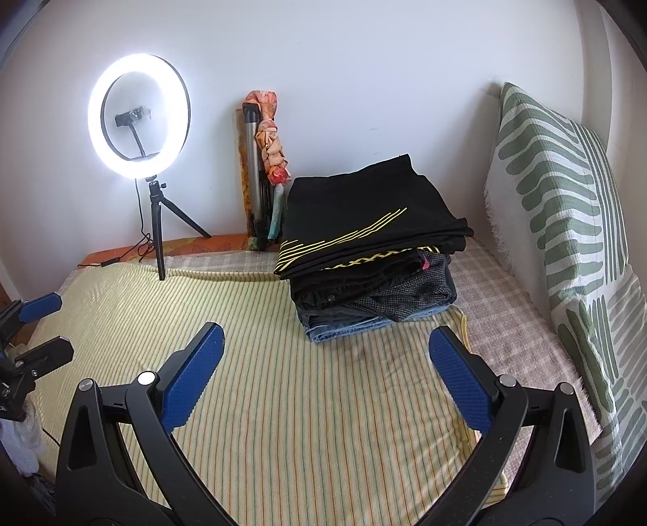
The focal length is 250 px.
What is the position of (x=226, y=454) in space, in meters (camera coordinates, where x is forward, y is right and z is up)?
(0.202, -0.112, -0.225)

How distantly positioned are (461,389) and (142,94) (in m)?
0.635

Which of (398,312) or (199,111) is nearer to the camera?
(398,312)

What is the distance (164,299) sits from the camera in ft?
1.285

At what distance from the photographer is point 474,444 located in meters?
0.196

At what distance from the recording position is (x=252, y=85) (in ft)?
1.242

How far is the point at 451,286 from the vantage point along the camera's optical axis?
318 millimetres

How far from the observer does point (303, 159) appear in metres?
0.491

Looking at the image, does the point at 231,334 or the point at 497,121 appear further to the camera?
the point at 497,121

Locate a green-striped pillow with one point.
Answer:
[566, 227]

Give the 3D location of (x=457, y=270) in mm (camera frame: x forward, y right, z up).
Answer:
(449, 266, -25)

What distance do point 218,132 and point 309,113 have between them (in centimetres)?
18.7

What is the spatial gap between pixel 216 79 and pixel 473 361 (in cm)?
54.2

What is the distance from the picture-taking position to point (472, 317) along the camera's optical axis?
357mm

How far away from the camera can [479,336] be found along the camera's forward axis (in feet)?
1.070

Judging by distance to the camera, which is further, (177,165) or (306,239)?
(177,165)

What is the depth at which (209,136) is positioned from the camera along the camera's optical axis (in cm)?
42.9

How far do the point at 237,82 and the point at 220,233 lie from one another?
35.4 cm
